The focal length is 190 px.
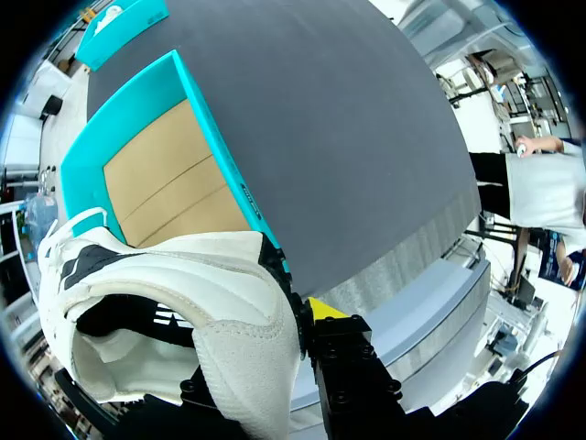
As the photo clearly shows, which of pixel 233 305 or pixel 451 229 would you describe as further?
pixel 451 229

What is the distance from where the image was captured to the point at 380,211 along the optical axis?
369mm

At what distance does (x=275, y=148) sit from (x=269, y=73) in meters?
0.168

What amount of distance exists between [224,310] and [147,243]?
1.177ft

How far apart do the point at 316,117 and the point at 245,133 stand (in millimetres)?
135

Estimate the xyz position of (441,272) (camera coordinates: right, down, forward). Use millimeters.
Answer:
(705, 225, 688)

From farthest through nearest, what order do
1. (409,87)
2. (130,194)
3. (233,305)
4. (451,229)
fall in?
(451,229)
(409,87)
(130,194)
(233,305)

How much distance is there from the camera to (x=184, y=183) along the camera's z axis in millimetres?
304

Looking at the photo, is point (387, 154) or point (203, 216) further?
point (387, 154)

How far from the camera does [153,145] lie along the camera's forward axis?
11.16 inches

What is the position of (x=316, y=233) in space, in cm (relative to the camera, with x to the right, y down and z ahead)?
(4.6, 1.6, 35.6)

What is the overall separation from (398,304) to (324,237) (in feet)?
2.045

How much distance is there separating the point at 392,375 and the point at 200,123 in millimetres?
882

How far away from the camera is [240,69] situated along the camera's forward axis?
0.290 m

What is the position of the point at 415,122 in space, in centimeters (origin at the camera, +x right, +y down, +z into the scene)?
(30.3, -25.1, 35.4)

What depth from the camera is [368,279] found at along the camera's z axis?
0.389m

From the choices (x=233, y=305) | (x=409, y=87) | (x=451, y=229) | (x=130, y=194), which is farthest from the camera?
(x=451, y=229)

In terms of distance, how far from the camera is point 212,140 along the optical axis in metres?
0.182

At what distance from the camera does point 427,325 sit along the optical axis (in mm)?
513

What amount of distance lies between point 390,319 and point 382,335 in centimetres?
8.6

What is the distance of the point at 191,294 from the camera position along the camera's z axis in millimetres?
60

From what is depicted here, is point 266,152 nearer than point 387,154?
Yes

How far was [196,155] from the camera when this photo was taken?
0.983ft
